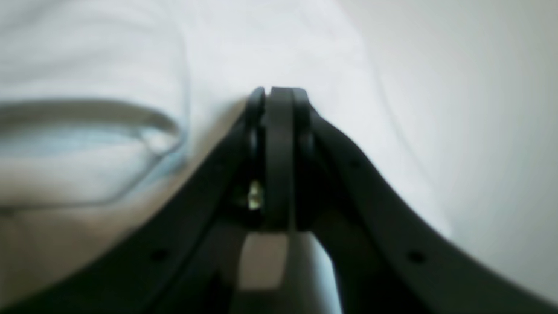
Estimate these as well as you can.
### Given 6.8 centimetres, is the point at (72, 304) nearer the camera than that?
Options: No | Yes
Yes

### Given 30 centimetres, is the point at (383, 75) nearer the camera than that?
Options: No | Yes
Yes

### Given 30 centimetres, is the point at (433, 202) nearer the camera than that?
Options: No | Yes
Yes

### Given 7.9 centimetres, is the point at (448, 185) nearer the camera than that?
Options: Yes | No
No

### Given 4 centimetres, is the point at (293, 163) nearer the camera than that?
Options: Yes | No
No

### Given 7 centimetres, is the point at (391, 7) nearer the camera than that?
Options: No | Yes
No

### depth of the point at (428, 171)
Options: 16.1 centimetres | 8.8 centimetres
16.1 centimetres

